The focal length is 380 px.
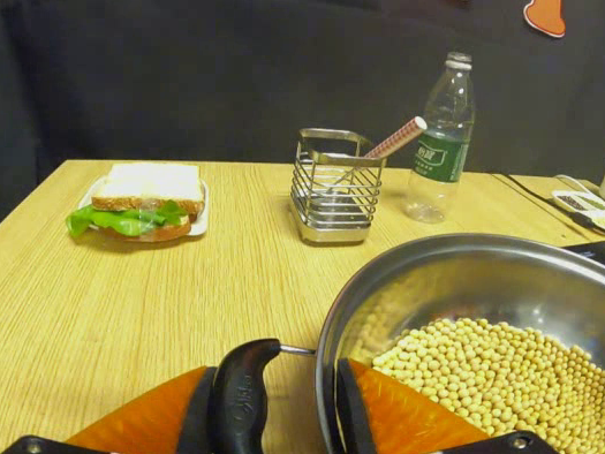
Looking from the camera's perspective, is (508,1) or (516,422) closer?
(516,422)

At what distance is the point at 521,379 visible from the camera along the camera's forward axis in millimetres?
194

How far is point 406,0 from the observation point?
0.518 meters

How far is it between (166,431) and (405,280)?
0.551 ft

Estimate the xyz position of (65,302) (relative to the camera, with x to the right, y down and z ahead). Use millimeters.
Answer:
(-178, 69, 233)

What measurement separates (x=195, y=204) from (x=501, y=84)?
682 millimetres

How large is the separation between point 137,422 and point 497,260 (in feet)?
0.812

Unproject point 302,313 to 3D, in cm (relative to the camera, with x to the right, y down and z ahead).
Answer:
(0.1, 7.7, 28.1)

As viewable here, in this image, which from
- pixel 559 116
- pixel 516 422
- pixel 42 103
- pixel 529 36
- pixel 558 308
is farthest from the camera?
pixel 559 116

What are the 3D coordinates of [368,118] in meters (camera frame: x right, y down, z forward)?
(0.125, -0.226, 0.646)

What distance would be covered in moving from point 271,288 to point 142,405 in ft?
0.667

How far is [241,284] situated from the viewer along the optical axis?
0.301m

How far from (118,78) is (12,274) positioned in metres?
0.441

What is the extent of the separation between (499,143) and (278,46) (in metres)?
0.529

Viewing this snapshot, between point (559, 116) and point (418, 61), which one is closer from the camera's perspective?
point (418, 61)

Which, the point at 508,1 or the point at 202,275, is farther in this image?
the point at 508,1

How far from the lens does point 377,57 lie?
577mm

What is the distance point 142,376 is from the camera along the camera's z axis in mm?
196

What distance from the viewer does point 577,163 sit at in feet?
2.637

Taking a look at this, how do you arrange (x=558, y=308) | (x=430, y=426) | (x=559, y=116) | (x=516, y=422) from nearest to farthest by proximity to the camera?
(x=430, y=426) → (x=516, y=422) → (x=558, y=308) → (x=559, y=116)

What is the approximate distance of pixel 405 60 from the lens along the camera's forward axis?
0.588 meters

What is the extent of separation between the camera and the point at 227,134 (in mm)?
617

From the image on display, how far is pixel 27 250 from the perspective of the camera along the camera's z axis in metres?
0.272
